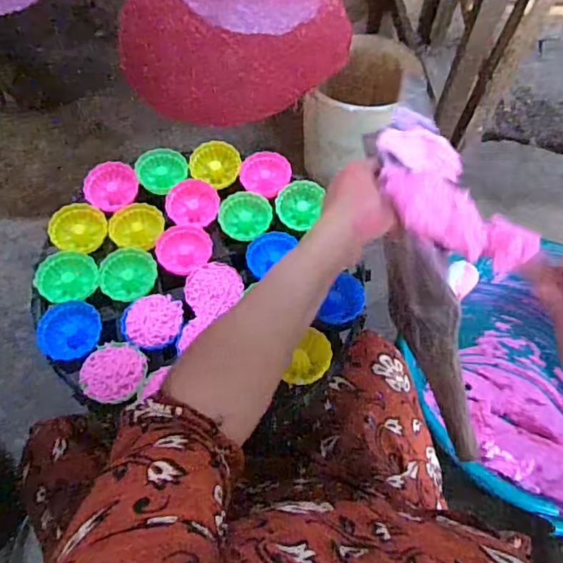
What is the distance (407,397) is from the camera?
2.158ft

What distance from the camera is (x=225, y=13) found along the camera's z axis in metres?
0.732

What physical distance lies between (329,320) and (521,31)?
677 mm

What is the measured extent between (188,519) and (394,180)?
0.236 meters

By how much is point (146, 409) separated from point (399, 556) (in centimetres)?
19.1

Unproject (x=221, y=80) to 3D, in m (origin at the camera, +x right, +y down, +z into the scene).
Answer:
(-0.101, -0.342, 0.866)

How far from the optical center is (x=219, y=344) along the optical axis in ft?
1.249

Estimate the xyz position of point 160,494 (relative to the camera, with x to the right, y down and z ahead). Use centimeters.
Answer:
(-6.9, 12.0, 28.9)

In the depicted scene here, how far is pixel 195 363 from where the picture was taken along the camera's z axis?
14.78 inches

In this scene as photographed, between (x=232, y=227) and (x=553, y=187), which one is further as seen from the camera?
(x=553, y=187)

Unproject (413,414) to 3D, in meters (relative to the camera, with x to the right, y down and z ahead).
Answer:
(0.167, 0.168, 0.646)

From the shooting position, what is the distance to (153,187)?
0.616 m

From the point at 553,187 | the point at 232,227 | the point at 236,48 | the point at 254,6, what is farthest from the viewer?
the point at 553,187

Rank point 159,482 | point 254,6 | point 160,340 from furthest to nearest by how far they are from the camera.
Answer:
point 254,6, point 160,340, point 159,482

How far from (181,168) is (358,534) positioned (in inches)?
18.08

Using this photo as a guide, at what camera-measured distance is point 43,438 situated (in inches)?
25.67

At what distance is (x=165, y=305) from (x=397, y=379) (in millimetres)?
325

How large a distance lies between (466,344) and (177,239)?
599 millimetres

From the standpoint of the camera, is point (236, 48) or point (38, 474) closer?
point (38, 474)

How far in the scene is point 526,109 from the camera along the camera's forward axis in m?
1.340

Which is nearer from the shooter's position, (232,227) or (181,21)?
(232,227)

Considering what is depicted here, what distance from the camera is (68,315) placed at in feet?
1.714

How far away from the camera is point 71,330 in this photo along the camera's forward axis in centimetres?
52.3
